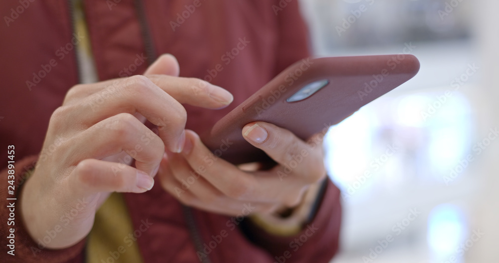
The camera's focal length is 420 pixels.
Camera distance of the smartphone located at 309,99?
About 23.2 cm
